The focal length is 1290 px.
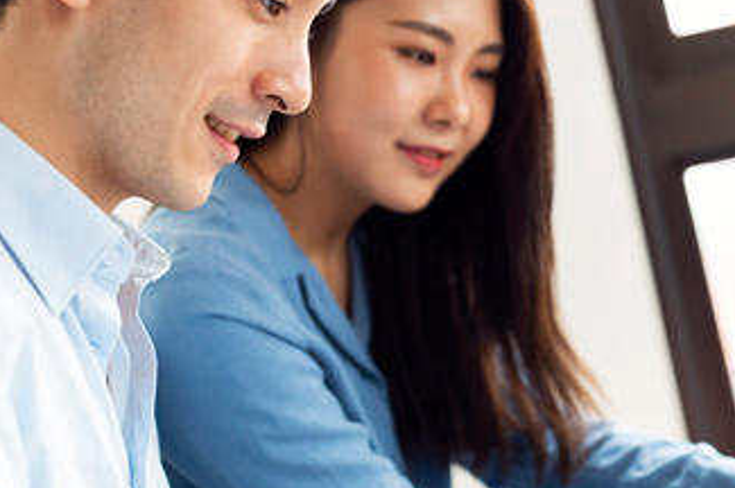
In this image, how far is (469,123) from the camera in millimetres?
1503

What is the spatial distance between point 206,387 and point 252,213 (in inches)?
8.7

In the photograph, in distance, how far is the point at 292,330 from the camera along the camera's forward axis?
1.28m

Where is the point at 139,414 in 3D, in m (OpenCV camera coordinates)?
(-0.17, 0.13, 0.99)

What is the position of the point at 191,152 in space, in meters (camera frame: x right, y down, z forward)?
(-0.13, -0.07, 0.94)

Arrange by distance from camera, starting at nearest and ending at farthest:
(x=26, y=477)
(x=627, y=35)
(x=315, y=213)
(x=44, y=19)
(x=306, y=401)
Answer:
1. (x=26, y=477)
2. (x=44, y=19)
3. (x=306, y=401)
4. (x=315, y=213)
5. (x=627, y=35)

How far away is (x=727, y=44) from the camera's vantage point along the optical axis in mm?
1855

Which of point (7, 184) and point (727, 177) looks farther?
point (727, 177)

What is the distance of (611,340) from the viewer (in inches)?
70.6

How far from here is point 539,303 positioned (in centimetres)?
158

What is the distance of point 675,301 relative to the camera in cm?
182

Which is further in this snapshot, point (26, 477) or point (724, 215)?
point (724, 215)

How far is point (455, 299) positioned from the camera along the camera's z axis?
1.58 m

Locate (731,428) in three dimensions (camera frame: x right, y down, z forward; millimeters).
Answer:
(530, 269, 1849)

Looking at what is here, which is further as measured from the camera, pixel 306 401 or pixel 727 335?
pixel 727 335

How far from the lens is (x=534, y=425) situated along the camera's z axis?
4.97 feet

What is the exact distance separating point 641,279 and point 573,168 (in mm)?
182

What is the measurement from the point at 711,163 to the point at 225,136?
108 cm

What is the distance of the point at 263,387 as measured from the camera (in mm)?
1208

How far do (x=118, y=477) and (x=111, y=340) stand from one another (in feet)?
0.47

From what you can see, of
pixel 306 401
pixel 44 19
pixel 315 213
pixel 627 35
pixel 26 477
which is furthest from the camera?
pixel 627 35

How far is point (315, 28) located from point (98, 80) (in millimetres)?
590

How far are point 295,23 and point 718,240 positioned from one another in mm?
1122
